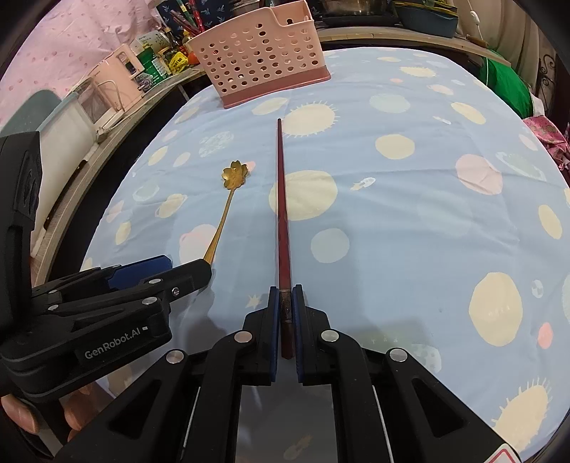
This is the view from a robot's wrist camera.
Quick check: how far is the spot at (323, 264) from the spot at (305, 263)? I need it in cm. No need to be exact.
roughly 1 cm

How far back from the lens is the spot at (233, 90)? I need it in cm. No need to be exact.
Its depth is about 29 cm.

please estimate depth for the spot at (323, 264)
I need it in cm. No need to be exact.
Roughly 13 cm from the viewpoint.

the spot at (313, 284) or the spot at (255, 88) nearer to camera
The spot at (313, 284) is in front.

